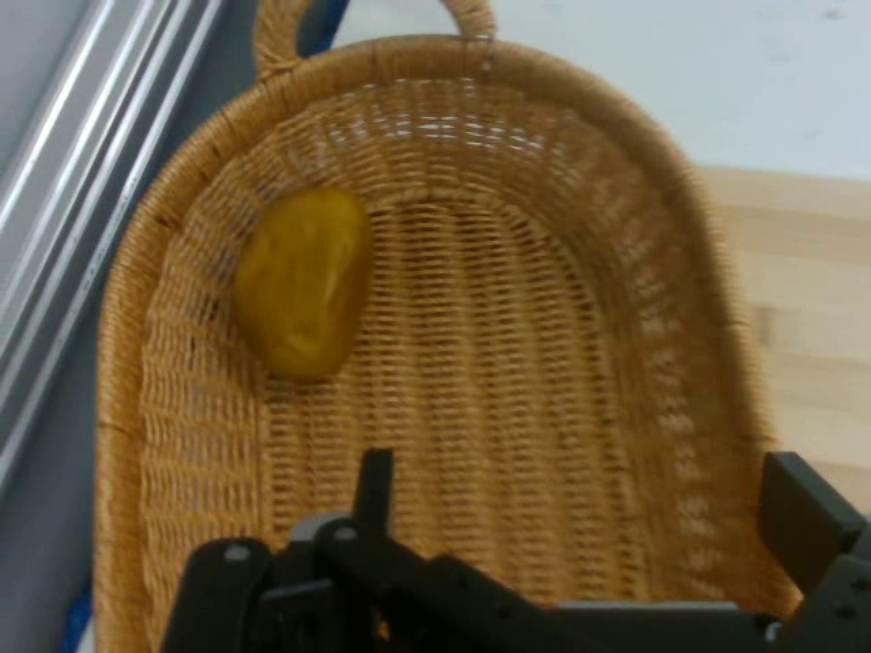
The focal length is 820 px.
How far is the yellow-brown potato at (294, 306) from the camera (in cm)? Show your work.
True span ≈ 9.0 cm
Opposite edges: (275, 375), (328, 188)
Apparent span = √((328 - 275)² + (375 - 188)²) = 194 px
Depth = focal length × true span / apparent span = 820 × 9.0 / 194 = 38.0 cm
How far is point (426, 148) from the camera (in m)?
0.41
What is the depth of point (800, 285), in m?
0.39
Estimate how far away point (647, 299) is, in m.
0.37
